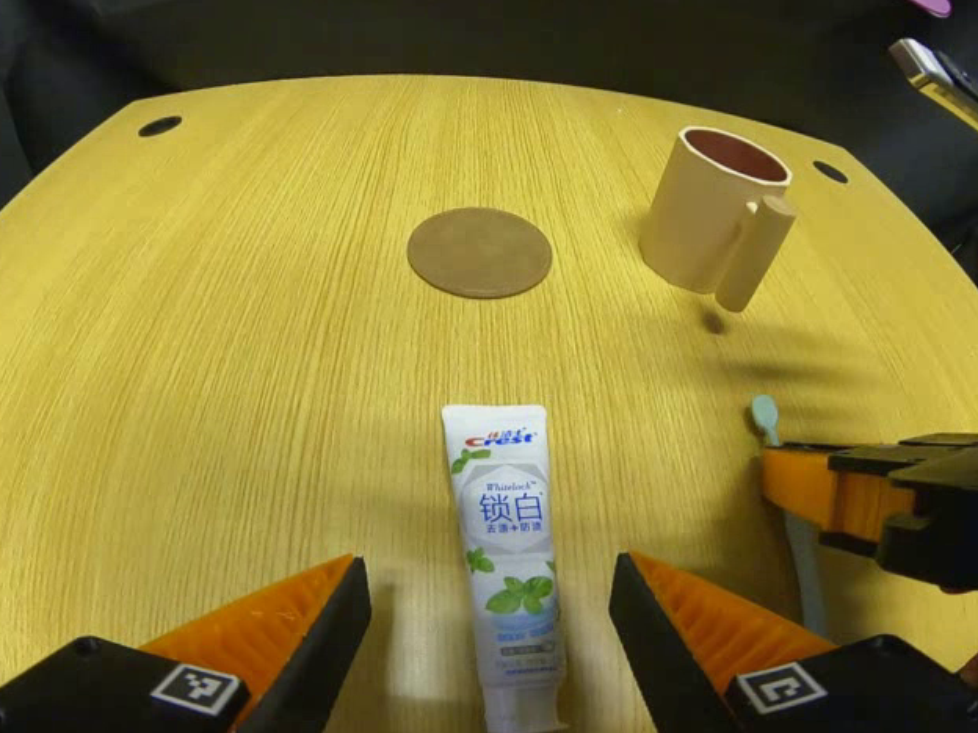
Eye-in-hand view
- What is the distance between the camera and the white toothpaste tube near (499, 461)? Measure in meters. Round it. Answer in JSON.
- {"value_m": 0.19}
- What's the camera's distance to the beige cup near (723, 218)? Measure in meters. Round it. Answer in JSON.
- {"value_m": 0.25}
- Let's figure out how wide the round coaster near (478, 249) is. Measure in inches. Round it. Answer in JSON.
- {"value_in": 4}
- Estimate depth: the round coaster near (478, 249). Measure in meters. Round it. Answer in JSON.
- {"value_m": 0.30}
